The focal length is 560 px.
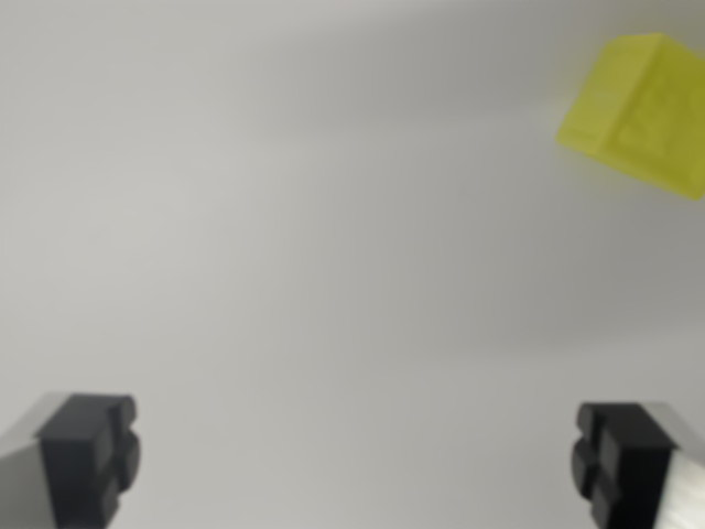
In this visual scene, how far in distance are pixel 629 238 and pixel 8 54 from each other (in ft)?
1.103

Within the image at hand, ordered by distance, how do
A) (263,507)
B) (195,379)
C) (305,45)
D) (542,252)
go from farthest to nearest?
(263,507) → (195,379) → (542,252) → (305,45)

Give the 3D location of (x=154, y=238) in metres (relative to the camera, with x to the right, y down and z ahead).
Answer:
(-0.113, -0.015, 0.308)

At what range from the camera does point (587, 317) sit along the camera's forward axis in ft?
1.051

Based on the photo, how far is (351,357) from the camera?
1.078 feet

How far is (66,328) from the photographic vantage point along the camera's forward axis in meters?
0.324

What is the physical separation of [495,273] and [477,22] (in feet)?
0.427

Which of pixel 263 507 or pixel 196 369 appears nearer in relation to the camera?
pixel 196 369

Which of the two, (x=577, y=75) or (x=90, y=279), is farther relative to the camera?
(x=90, y=279)

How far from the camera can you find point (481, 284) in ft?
1.031

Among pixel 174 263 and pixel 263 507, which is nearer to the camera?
pixel 174 263

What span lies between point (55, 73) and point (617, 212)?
0.984 ft

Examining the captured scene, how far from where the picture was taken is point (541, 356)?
1.076 feet

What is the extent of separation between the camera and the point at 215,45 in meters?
0.278

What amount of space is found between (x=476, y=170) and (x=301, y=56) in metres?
0.106

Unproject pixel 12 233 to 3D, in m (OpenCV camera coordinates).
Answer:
(-0.191, -0.018, 0.308)

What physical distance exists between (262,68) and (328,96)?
0.035 m

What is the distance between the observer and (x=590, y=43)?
0.908ft

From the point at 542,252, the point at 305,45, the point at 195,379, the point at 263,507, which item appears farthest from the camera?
the point at 263,507

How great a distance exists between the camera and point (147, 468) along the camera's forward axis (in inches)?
13.93

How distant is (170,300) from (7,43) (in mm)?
152

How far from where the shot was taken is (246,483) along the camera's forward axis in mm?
357

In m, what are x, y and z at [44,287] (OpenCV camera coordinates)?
(-0.178, 0.012, 0.317)
